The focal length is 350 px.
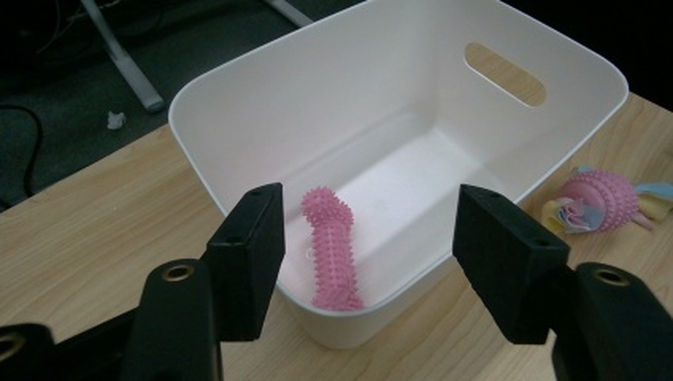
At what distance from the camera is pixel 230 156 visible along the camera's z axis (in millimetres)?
272

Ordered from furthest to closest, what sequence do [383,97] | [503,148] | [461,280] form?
[383,97] → [503,148] → [461,280]

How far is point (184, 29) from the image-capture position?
1.593 metres

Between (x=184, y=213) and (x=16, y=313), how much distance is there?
14.8cm

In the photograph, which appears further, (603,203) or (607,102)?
(603,203)

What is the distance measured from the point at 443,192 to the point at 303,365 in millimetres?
203

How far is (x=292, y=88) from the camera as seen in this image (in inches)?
10.74

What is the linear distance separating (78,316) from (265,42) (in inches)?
58.43

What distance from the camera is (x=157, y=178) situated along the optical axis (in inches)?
13.89

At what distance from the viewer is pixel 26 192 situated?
110.2 centimetres

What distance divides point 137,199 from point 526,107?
0.370m

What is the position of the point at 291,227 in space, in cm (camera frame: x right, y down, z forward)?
(-4.2, 3.4, 31.9)

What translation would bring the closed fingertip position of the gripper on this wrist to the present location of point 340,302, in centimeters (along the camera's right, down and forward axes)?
(-0.7, 7.1, 12.8)

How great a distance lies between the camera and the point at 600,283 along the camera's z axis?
6.3cm

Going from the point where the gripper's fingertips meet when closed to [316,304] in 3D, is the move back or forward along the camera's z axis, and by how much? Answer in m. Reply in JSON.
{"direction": "forward", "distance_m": 0.130}

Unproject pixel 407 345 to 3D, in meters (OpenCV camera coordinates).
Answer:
(0.056, 0.122, 0.272)

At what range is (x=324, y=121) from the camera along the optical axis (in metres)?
0.325

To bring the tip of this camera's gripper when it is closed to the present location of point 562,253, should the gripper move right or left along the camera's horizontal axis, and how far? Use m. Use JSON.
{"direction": "right", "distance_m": 0.036}

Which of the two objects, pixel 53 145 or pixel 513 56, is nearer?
pixel 513 56

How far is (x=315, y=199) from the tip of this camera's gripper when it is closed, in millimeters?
164

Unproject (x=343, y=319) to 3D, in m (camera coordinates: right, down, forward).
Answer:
(0.003, 0.054, 0.145)

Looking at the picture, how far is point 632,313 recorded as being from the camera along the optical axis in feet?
0.183

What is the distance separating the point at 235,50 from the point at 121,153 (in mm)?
1297

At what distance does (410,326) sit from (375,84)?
222mm

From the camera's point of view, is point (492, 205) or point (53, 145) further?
point (53, 145)

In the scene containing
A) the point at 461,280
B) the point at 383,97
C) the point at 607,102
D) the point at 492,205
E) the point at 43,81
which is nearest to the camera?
the point at 492,205

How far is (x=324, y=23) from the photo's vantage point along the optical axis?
0.827 feet
